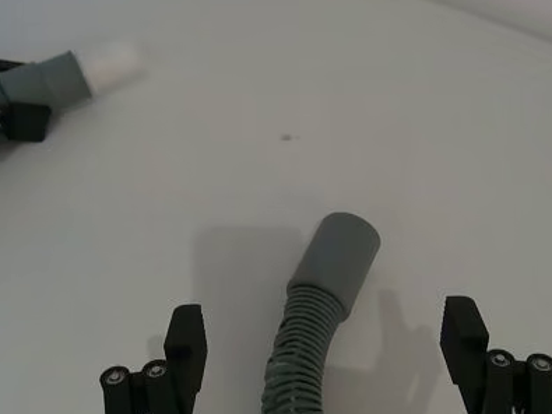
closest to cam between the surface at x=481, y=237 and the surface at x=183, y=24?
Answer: the surface at x=481, y=237
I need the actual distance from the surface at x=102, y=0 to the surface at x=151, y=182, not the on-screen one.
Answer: 14.4 cm
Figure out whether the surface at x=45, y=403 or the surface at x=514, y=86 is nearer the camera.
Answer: the surface at x=45, y=403
